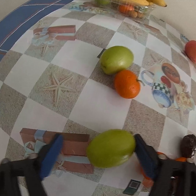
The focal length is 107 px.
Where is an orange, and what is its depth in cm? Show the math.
Pixel: (127, 84)
Opposite edges: (120, 70), (132, 98)
Size in the image = sqrt((132 - 120)^2 + (98 - 70)^2) = 30 px
Actual size ≈ 3.5 cm
Depth = focal length * actual size / size in the image = 107 * 3.5 / 30 = 12.5 cm
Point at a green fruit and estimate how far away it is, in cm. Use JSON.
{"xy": [110, 150], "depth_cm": 8.8}
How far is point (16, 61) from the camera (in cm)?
13.4
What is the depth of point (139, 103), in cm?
14.1
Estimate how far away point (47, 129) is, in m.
0.117
